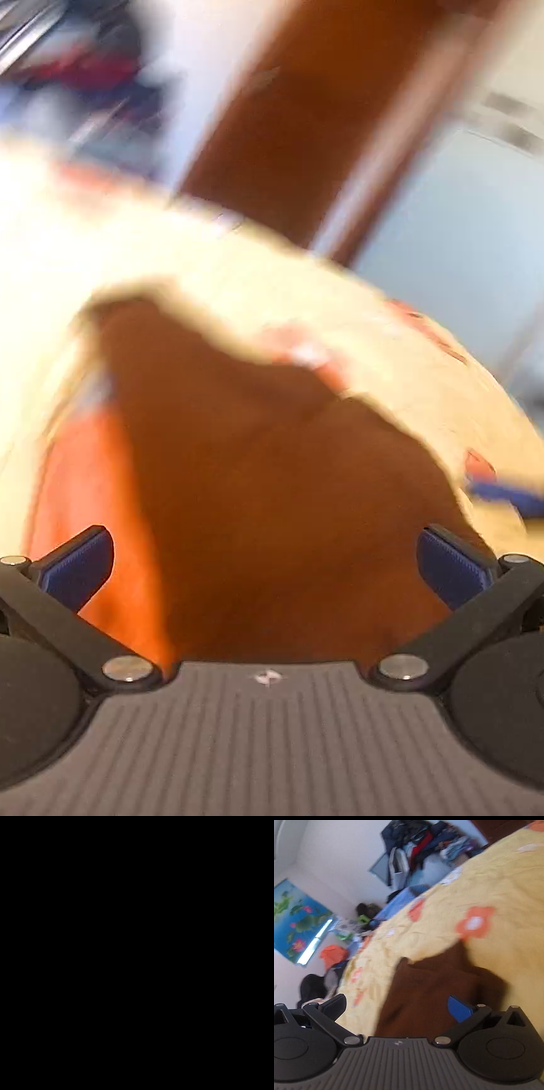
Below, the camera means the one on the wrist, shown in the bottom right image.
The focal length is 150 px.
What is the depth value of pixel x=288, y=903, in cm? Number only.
193.5

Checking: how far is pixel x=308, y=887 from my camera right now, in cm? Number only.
226.7

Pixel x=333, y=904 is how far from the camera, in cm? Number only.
255.9

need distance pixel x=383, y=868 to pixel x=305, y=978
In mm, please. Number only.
1971

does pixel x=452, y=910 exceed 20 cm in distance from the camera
yes

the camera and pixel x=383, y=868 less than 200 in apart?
yes

